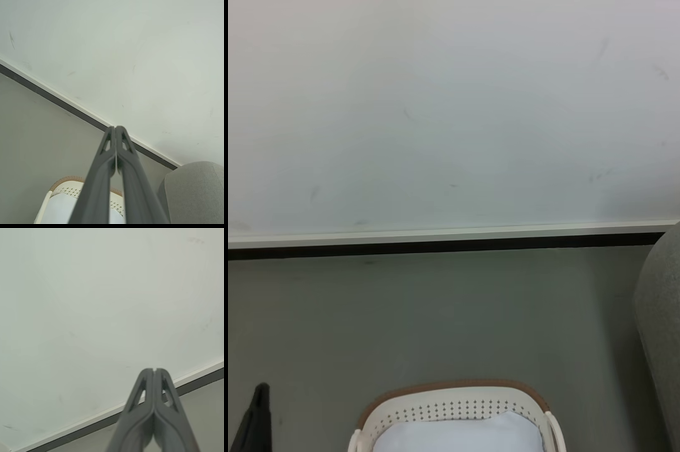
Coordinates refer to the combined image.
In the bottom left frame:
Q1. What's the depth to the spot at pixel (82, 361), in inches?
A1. 30.9 in

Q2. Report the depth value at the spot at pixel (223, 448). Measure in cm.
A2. 54.6 cm

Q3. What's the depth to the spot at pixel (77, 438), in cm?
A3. 95.5 cm

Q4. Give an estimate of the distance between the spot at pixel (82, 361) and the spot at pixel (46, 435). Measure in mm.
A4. 401 mm

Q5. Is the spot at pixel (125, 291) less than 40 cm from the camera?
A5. No

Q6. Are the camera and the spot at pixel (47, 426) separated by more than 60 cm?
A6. Yes

